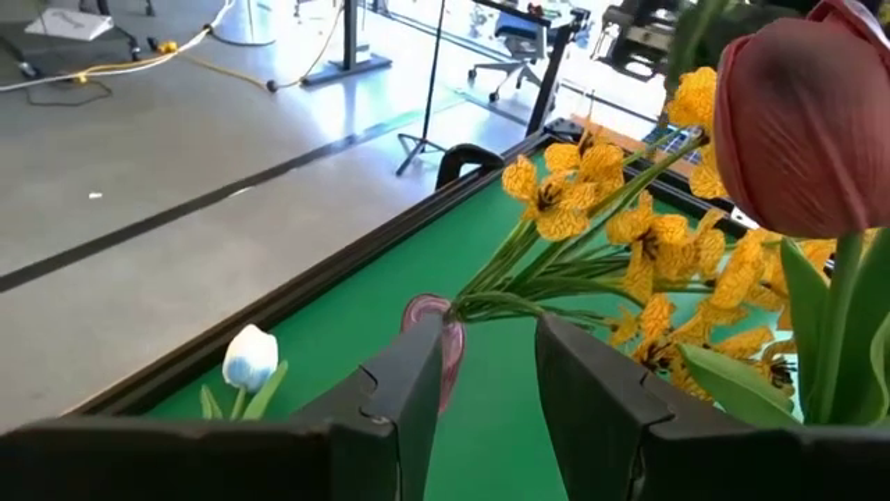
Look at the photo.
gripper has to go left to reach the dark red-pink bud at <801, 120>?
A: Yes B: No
B: No
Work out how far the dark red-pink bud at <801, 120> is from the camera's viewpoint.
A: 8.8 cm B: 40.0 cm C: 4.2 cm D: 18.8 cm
A: 8.8 cm
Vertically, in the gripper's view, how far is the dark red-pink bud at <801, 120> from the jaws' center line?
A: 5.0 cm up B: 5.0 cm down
A: 5.0 cm up
